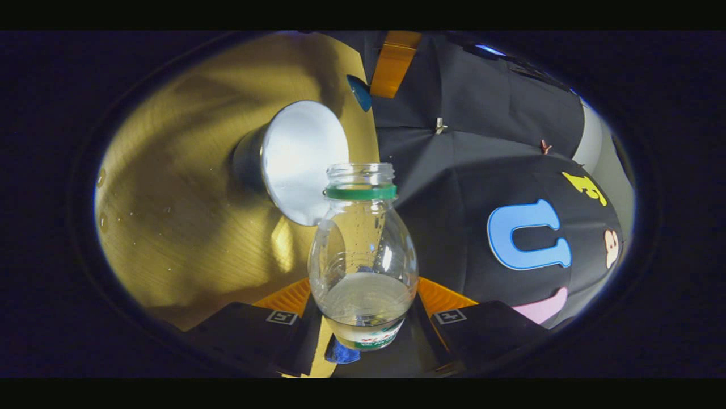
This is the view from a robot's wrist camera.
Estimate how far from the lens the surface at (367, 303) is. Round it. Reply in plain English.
The surface at (367, 303) sits about 3in away.
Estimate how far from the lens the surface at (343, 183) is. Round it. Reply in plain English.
The surface at (343, 183) sits about 3in away.
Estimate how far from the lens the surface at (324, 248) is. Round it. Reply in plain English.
The surface at (324, 248) sits about 4in away.
